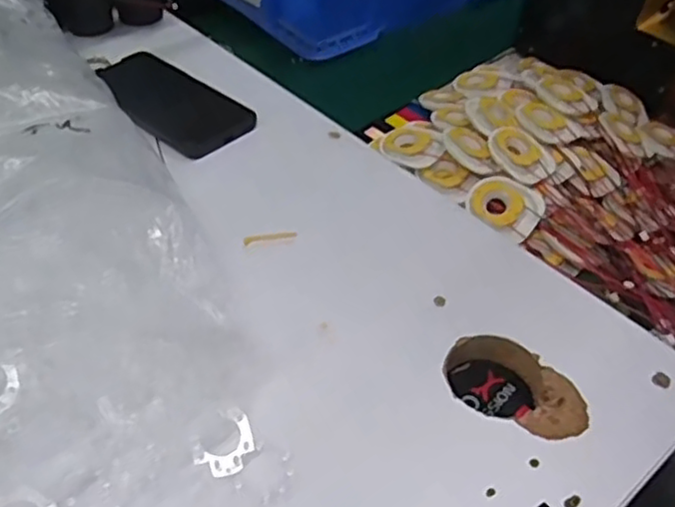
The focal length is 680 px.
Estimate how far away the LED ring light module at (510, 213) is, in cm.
53.4
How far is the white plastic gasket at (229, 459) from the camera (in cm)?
36.5
